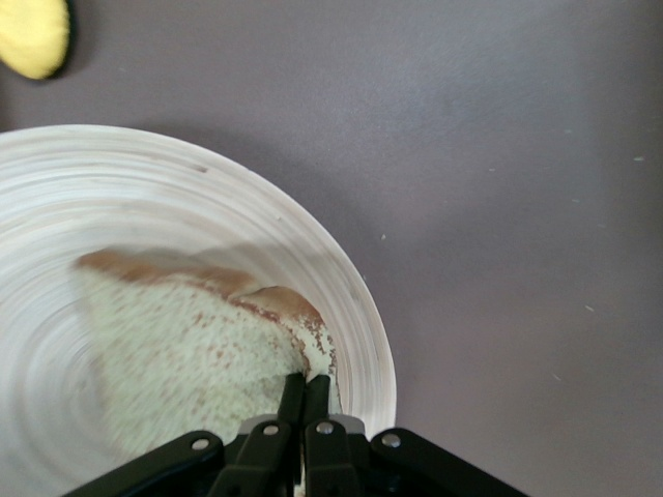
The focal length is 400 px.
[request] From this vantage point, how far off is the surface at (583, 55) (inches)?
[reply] 10.0
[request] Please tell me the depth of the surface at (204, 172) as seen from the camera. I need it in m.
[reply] 0.192
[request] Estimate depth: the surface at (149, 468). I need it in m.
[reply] 0.099
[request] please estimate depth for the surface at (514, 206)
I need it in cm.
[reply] 26.2
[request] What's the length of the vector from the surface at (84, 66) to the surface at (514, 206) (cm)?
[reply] 26.7
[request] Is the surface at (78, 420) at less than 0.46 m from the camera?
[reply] yes
